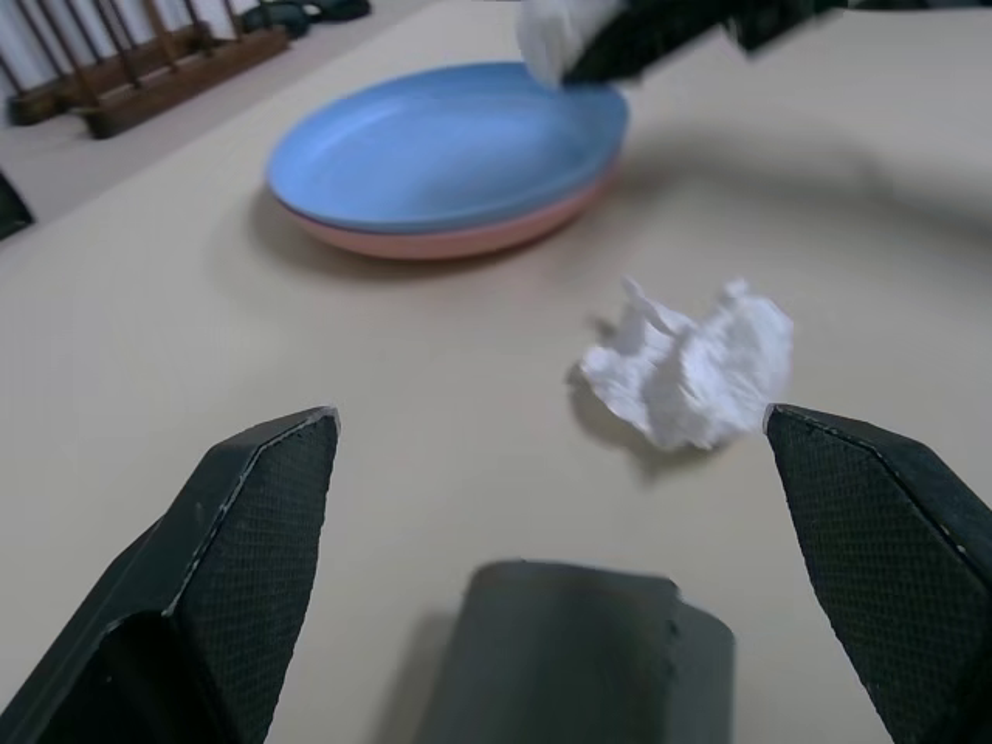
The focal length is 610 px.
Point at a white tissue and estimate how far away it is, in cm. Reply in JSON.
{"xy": [693, 383], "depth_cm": 18.9}
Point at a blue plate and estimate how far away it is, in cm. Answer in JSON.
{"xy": [453, 148], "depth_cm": 36.8}
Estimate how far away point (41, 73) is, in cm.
51.5
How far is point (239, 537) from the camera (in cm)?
6.7
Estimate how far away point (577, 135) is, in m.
0.349
